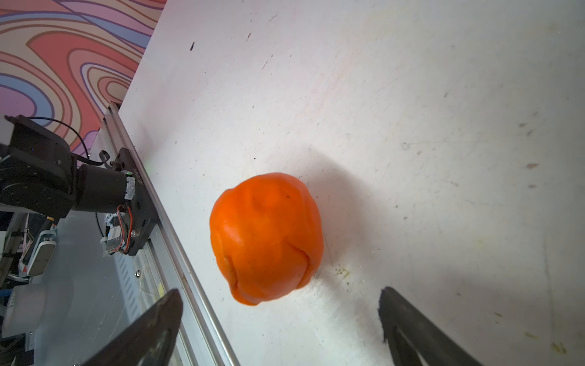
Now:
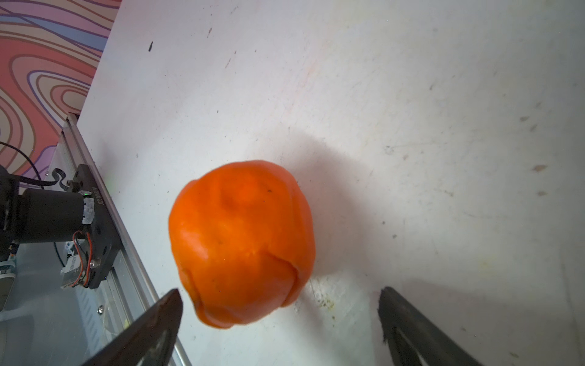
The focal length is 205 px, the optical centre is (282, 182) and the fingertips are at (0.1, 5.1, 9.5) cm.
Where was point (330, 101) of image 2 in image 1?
[356, 102]
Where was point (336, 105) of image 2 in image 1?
[361, 106]
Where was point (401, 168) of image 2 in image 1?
[415, 162]
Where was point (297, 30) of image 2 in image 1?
[330, 39]
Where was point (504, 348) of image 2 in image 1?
[490, 309]
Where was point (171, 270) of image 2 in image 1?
[204, 242]
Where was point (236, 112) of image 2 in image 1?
[270, 108]
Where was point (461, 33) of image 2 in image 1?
[475, 50]
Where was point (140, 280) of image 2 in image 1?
[174, 250]
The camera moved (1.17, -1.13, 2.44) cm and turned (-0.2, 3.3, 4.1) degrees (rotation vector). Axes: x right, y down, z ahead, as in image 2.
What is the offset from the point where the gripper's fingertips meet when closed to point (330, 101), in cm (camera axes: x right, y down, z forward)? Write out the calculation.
Match in image 1: (356, 102)
Lens distortion: small
Without the rotation = (356, 102) rotated by (0.2, -3.3, -4.1) degrees = (337, 98)
Parallax in x = 337 - 330 = 7 px, too small to triangulate
Estimated depth ≈ 13.5 cm
Right of the camera ≈ 3.2 cm
Down from the camera ≈ -5.0 cm
Offset = (right, down, depth) - fingertips = (3.2, -5.0, 13.5) - (0.1, 5.1, 9.5) = (3.1, -10.1, 4.0) cm
Between the fingers? no
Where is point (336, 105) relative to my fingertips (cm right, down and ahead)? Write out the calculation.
Match in image 1: (361, 106)
Lens distortion: small
Without the rotation = (361, 106) rotated by (0.2, -3.3, -4.1) degrees = (342, 102)
Parallax in x = 342 - 336 = 6 px, too small to triangulate
Estimated depth ≈ 13.3 cm
Right of the camera ≈ 3.5 cm
Down from the camera ≈ -4.7 cm
Offset = (right, down, depth) - fingertips = (3.5, -4.7, 13.3) - (0.1, 5.1, 9.5) = (3.4, -9.8, 3.8) cm
Between the fingers? no
